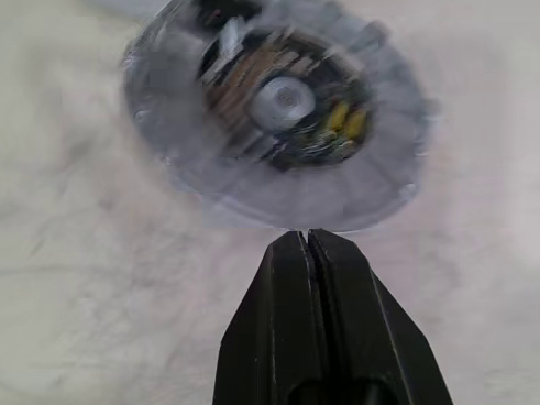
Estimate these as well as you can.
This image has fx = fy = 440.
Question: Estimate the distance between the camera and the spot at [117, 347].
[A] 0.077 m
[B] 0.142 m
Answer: B

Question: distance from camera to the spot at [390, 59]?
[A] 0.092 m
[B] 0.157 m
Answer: B

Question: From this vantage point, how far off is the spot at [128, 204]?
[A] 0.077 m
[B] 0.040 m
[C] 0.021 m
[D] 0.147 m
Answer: D

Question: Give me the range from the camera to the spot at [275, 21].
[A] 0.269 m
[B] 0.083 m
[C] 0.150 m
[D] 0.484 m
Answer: C

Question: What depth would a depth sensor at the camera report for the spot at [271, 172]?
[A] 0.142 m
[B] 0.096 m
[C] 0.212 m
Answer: A

